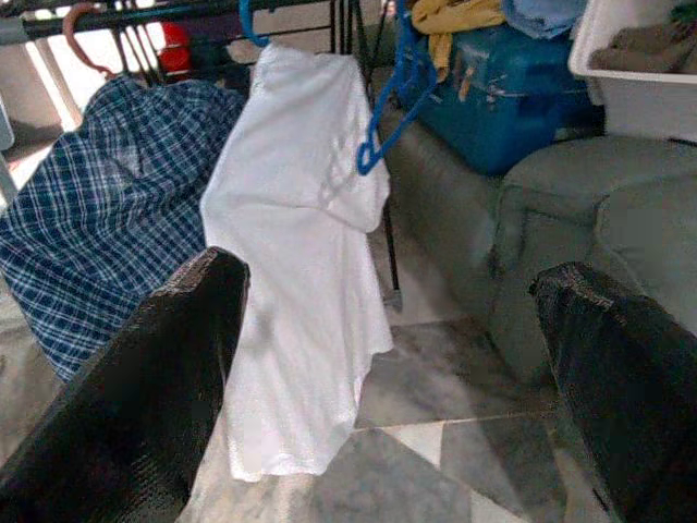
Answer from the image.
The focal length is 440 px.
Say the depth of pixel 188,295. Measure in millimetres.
I'd estimate 74 mm.
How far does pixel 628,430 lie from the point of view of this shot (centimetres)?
Around 6.9 cm.
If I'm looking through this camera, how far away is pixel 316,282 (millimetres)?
642 mm or so.
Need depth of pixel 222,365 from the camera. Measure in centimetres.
Somewhere near 8.6 cm.
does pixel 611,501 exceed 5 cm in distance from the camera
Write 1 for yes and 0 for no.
1
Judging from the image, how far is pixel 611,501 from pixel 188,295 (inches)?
The distance is about 3.1 in.
